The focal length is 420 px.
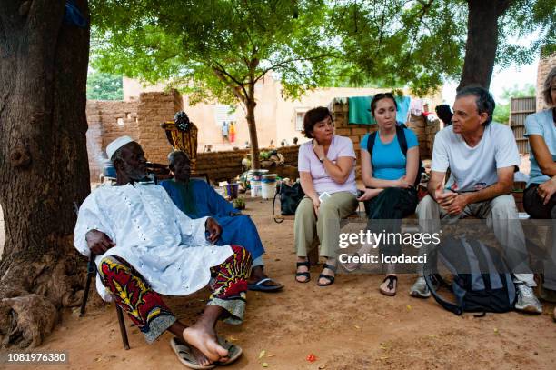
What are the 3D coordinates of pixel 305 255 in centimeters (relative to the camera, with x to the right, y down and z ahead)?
(25, 62, 371)

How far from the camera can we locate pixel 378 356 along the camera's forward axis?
7.76 ft

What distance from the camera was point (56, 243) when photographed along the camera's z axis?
3.36 metres

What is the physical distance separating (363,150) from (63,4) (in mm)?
2762

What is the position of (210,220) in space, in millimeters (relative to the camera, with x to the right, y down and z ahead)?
(-498, 261, 3070)

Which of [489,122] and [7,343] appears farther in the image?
[489,122]

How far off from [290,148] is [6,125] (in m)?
12.5

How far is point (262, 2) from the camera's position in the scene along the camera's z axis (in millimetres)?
5789

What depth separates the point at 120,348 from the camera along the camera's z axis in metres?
2.64

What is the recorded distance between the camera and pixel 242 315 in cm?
255

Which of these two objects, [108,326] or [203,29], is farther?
[203,29]

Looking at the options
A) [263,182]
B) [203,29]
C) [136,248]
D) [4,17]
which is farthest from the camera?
[263,182]

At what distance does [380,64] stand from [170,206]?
16.3ft

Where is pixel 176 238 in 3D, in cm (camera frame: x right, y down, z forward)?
(-71, 38, 292)

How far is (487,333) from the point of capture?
2570 millimetres

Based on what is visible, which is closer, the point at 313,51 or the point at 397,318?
the point at 397,318

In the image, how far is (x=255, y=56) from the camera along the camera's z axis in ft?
36.7

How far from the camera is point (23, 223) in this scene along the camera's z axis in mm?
3246

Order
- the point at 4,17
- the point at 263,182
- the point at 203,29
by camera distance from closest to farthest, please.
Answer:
1. the point at 4,17
2. the point at 203,29
3. the point at 263,182

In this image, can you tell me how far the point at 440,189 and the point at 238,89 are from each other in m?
10.5

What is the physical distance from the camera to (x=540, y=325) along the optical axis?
2629 mm

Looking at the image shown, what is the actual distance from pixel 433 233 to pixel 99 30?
505cm

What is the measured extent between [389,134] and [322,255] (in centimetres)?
124
